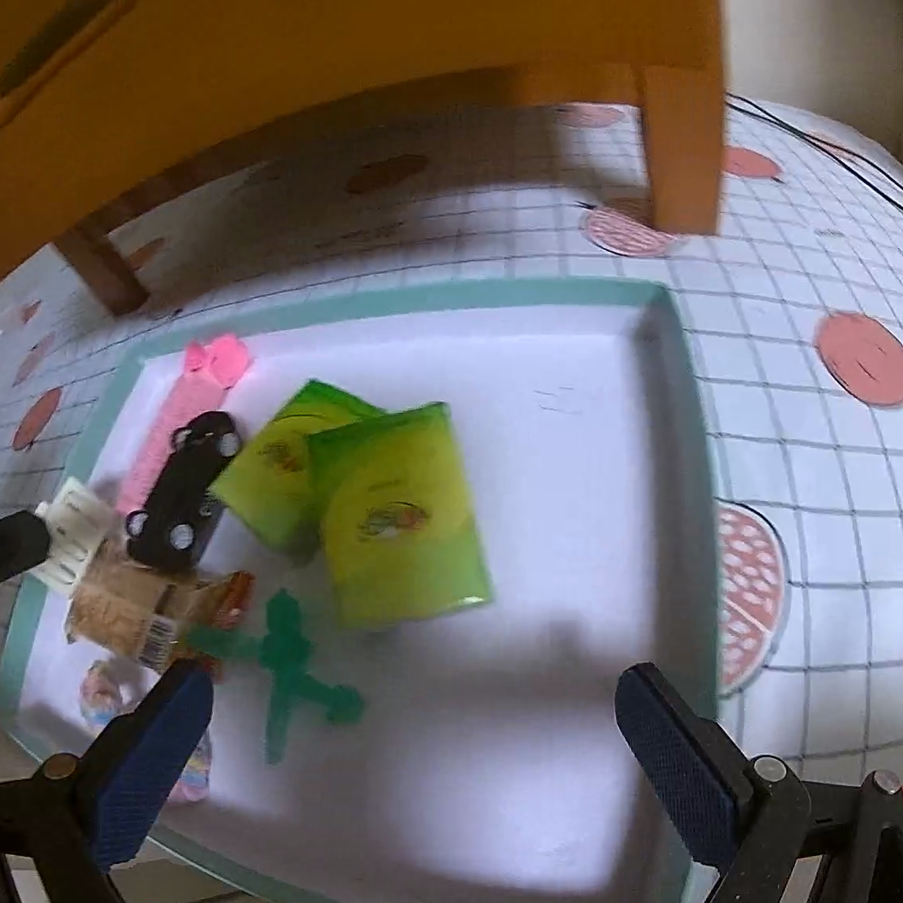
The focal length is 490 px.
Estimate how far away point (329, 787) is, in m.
0.143
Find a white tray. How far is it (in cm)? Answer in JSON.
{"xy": [487, 819], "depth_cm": 12.6}
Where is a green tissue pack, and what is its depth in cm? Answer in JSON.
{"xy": [390, 485], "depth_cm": 14.2}
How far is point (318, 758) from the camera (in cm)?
14.9
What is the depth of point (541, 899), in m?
0.110
